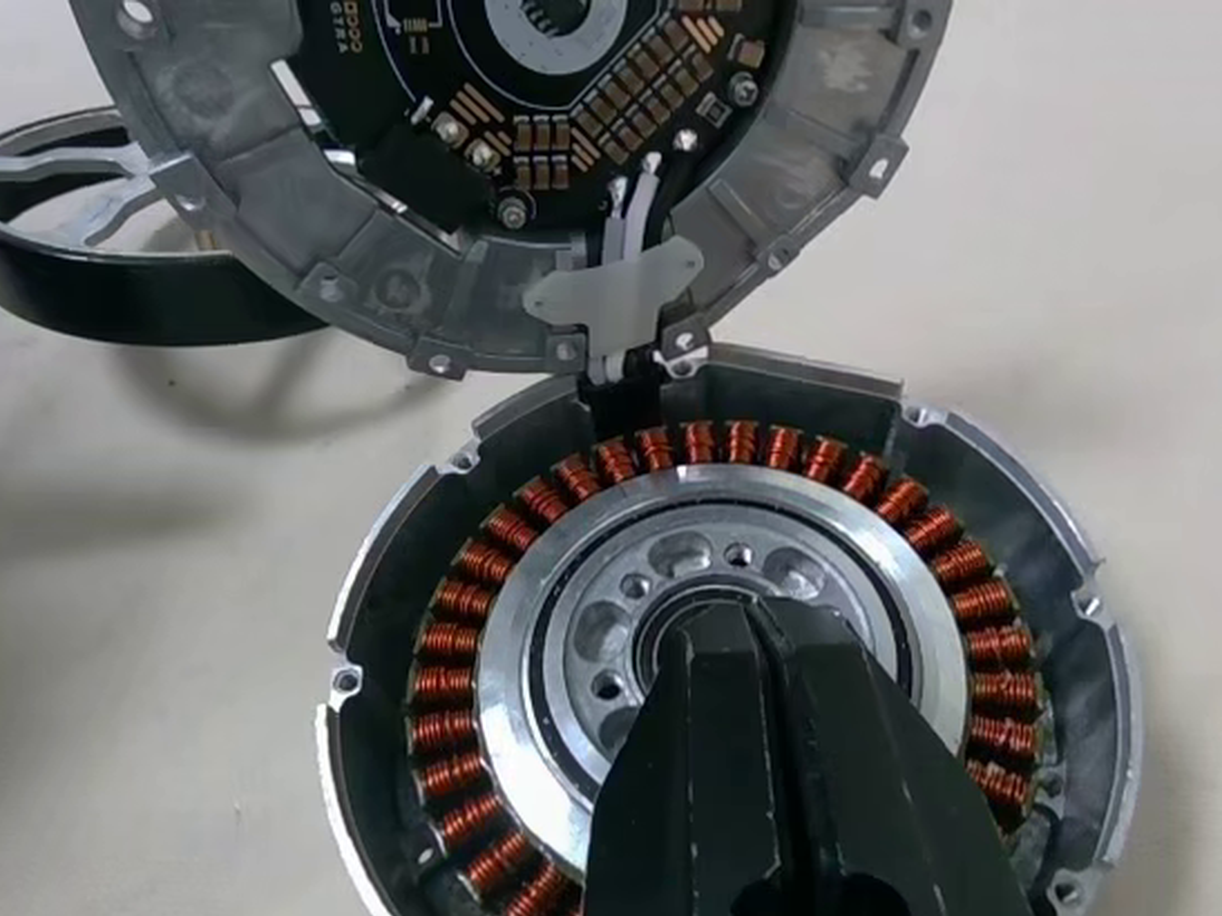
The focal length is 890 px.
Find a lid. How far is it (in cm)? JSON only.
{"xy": [573, 179], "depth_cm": 10.5}
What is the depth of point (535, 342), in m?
0.116
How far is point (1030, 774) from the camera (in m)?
0.101
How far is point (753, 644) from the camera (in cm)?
8.9
